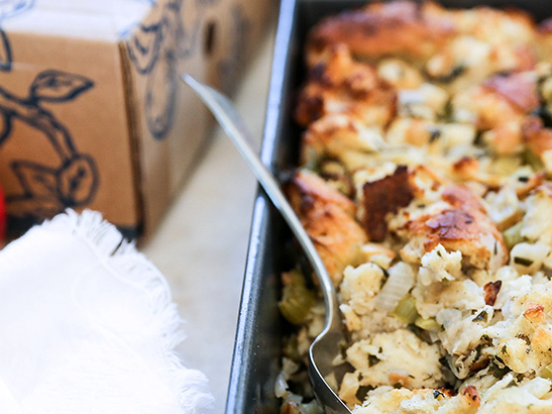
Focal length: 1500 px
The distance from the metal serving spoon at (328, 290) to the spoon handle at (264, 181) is 0.055 m.
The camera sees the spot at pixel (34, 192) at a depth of 0.665 m.
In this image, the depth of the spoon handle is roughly 0.600 m.
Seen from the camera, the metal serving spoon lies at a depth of 0.579 m.
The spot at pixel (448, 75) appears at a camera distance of 0.683 m.
